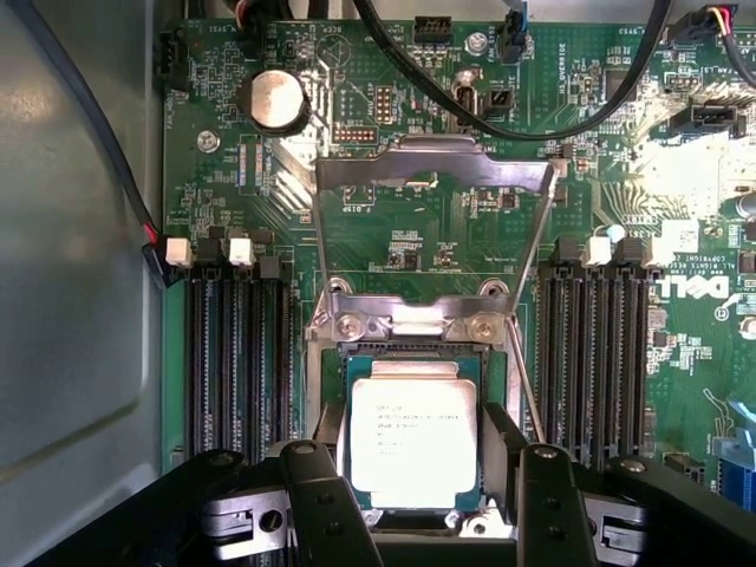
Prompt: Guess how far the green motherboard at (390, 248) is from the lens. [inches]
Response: About 6.5 inches.

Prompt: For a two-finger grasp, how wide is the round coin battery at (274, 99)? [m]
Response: About 0.022 meters.

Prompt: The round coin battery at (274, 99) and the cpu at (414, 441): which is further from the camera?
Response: The round coin battery.

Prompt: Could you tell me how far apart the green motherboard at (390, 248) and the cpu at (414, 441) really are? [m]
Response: About 0.066 meters.

